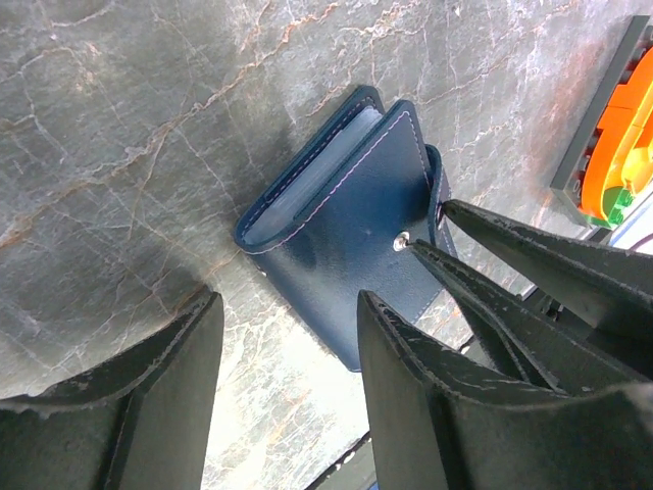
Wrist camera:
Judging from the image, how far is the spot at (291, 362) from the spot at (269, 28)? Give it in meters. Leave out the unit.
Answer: 0.133
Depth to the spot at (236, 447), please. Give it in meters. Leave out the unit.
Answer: 0.189
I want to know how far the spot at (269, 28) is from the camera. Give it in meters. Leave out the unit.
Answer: 0.126
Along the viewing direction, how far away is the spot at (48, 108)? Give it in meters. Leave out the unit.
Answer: 0.094
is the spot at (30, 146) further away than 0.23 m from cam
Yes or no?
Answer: No
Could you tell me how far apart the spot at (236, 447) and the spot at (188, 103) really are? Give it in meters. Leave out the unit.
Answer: 0.146
